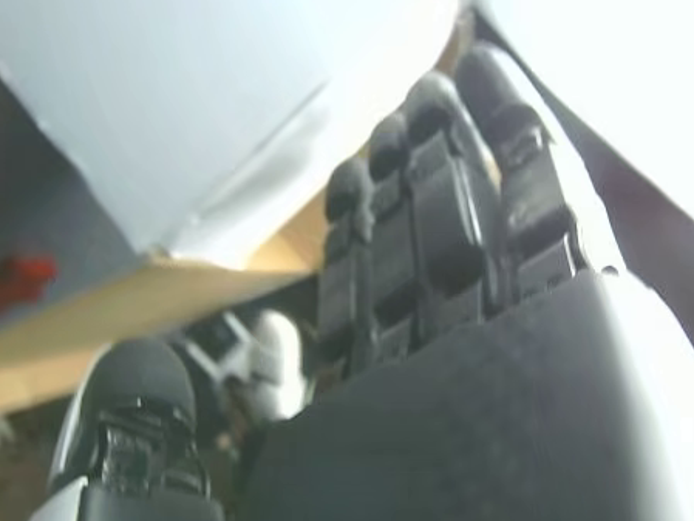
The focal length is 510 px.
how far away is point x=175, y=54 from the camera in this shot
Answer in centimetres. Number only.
17.5
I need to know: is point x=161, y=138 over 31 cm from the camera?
No
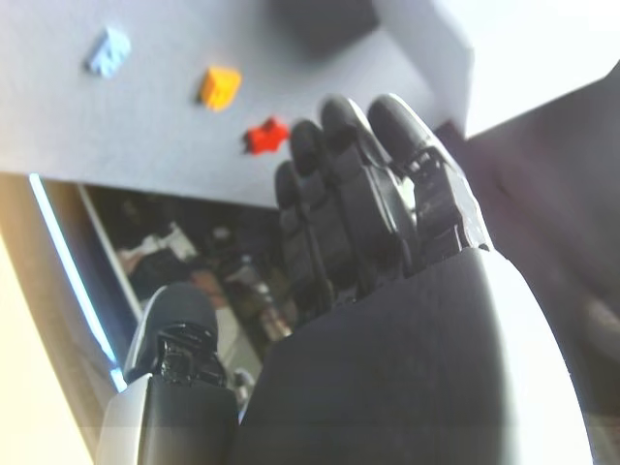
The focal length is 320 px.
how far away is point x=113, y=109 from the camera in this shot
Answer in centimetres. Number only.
28.6
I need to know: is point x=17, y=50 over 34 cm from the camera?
No
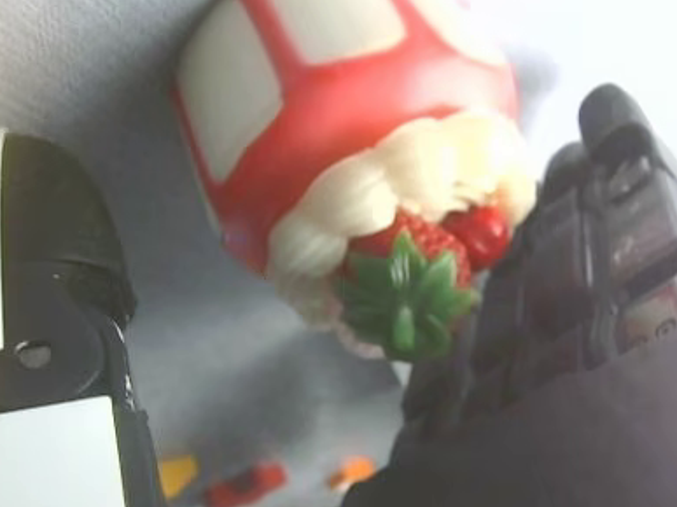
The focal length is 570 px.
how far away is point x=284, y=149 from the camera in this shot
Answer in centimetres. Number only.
9.9
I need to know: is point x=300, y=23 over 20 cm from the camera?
No
